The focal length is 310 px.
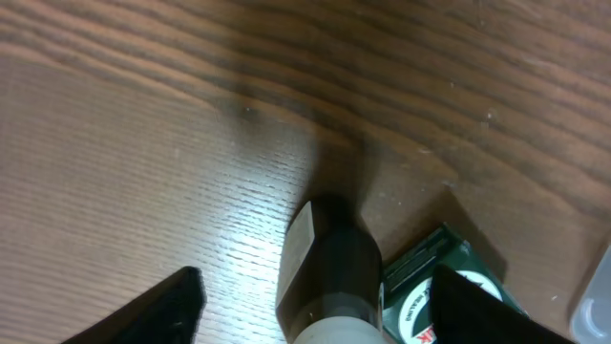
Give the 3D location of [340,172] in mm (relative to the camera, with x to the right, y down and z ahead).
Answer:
(18, 0, 171)

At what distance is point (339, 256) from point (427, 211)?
90 millimetres

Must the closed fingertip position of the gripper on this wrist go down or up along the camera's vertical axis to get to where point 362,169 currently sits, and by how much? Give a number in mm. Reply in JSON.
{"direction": "up", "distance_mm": 35}

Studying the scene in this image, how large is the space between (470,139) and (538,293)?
11.1 centimetres

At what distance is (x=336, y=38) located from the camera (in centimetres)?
15.5

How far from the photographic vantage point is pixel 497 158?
0.171 meters

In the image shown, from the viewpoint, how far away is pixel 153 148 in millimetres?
165

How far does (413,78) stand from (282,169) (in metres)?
0.084

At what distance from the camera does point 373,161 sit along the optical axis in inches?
6.68

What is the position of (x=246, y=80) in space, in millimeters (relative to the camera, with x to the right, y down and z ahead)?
(-31, -47, 158)

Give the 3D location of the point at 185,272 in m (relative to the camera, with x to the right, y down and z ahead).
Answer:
(-0.034, 0.028, 0.086)

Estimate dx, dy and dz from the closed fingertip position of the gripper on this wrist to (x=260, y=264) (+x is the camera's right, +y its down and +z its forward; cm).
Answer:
(-2.7, 2.0, 8.6)

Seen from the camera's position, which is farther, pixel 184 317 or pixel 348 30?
pixel 348 30

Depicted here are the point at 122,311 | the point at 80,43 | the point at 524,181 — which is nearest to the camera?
the point at 122,311

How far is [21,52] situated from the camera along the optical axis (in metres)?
0.153

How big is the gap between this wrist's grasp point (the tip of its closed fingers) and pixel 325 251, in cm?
1.8

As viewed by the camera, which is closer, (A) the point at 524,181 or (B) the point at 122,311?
(B) the point at 122,311

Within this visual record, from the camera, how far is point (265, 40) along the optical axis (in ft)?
0.507

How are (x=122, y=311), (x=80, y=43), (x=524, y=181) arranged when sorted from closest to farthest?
(x=122, y=311) < (x=80, y=43) < (x=524, y=181)

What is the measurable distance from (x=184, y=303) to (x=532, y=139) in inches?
7.35

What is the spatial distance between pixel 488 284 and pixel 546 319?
0.256 ft

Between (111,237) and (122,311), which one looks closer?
(122,311)

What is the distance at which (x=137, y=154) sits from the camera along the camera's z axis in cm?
16.5

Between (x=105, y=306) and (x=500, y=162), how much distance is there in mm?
246

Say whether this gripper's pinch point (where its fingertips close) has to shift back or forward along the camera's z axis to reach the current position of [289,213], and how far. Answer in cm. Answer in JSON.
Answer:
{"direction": "forward", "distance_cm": 8.0}

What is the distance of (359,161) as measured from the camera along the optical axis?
0.557 ft

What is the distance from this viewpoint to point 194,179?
169 millimetres
